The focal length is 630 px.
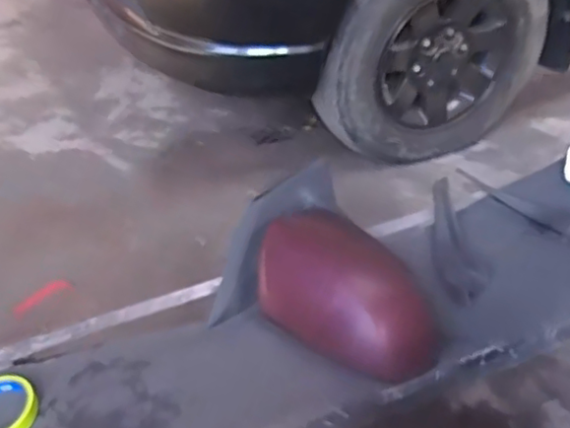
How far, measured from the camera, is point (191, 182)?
176.8cm

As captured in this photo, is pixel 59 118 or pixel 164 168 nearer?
pixel 164 168

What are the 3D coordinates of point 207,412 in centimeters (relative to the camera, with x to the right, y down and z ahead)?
(-8.9, 22.1, 71.2)

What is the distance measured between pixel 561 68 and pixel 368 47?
58.5 centimetres

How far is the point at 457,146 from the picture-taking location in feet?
5.639

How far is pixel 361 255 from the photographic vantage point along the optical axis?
790 mm

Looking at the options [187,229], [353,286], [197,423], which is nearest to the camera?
[197,423]

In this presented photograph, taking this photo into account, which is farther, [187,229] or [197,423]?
[187,229]

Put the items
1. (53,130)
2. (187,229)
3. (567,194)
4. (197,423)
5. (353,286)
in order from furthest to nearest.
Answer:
(53,130)
(187,229)
(567,194)
(353,286)
(197,423)

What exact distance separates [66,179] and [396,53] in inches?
38.68

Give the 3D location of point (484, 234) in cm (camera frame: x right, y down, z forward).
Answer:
(28.1, 2.7, 91.6)

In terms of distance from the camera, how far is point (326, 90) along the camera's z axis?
4.920 ft

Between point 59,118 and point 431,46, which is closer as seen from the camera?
point 431,46

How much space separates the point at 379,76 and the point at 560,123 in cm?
56.7

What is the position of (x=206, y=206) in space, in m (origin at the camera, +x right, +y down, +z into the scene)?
(-0.219, -0.023, 1.714)

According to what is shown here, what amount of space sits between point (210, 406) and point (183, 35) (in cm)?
113.0

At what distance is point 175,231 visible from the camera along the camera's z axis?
5.522 ft

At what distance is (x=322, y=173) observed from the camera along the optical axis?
2.948 feet

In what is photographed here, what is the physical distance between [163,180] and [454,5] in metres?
0.901

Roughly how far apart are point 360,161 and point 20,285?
90.8cm

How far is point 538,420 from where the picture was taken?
41.41 inches

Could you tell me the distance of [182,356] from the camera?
791 millimetres

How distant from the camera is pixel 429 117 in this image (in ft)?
5.417
